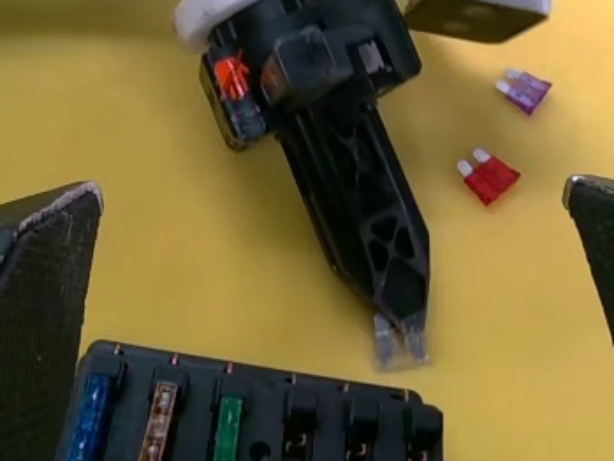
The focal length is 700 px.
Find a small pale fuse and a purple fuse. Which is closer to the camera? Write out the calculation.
Small pale fuse: at (400, 338), depth ≈ 20.8 cm
Purple fuse: at (525, 92), depth ≈ 27.6 cm
Comparison: 20.8 < 27.6
Answer: small pale fuse
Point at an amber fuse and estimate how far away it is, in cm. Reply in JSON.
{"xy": [159, 428], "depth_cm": 15.5}
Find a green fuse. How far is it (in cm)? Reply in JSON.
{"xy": [224, 442], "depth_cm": 15.6}
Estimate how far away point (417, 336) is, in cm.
20.8
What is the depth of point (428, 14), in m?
0.219
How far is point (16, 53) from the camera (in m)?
0.244
